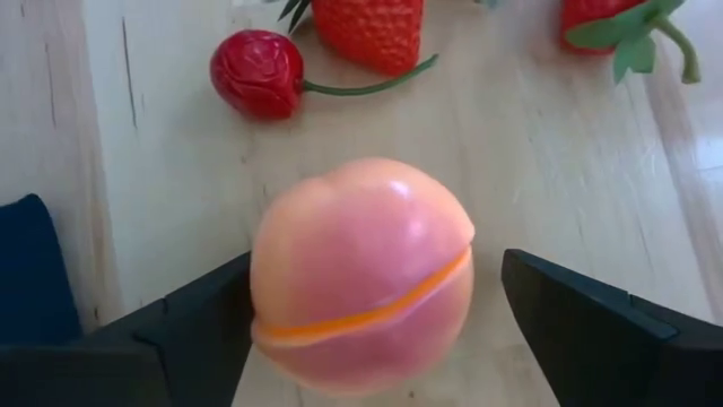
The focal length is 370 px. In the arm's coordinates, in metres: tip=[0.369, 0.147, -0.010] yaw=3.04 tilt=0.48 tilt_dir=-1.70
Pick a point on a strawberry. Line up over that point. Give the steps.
Strawberry: at (369, 28)
Going straight down, the gripper lands at: (395, 267)
Offset right in the image ≈ -0.009 m
Offset up in the image ≈ 0.064 m
Image right, in the arm's axes = (cos(yaw), sin(yaw)) = (cos(3.04), sin(3.04)) = (-0.995, 0.101)
Image up, in the arm's axes = (-sin(yaw), cos(yaw)) = (-0.101, -0.995)
Move = offset right × image right + offset up × image up = -0.009 × (-0.995, 0.101) + 0.064 × (-0.101, -0.995) = (0.002, -0.065) m
New position = tip + move = (0.369, 0.147) + (0.002, -0.065) = (0.371, 0.082) m
Distance to move = √(0.002² + (-0.065)²) = 0.065 m
Lined up to begin with (within 0.02 m)? 0.065 ≥ 0.02, so no
